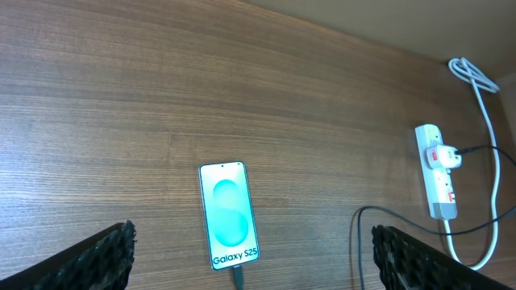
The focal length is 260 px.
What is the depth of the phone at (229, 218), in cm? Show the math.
Real span: about 14.2 cm
Edges: (222, 163), (236, 264)
Span in the image = sqrt((236 - 222)^2 + (264 - 163)^2) = 102 px
Distance from the camera = focal length * real span / span in the image = 260 * 14.2 / 102 = 36.2 cm
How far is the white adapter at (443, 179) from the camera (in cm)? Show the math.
Real span: about 20.3 cm
Edges: (434, 125), (451, 218)
Span in the image = sqrt((451 - 434)^2 + (218 - 125)^2) = 95 px
Distance from the camera = focal length * real span / span in the image = 260 * 20.3 / 95 = 55.6 cm
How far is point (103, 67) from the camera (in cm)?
36.9
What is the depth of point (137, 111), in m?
0.371
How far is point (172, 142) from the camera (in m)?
0.379
